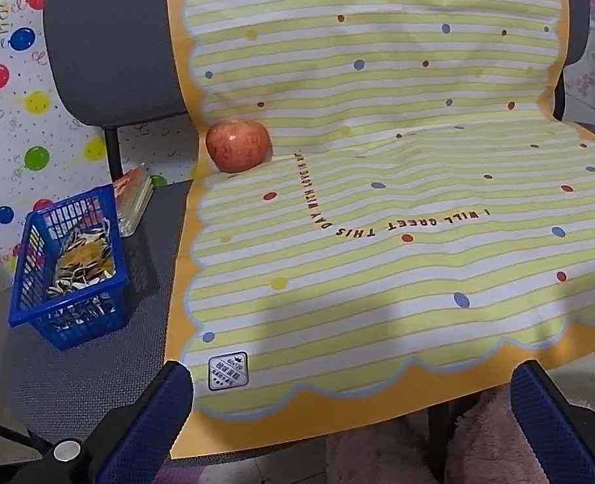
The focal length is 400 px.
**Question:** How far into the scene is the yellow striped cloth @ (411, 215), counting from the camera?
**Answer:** 357 millimeters

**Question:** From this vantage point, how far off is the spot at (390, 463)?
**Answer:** 392 millimeters

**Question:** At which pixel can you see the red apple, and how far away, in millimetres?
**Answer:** (238, 145), 480 millimeters

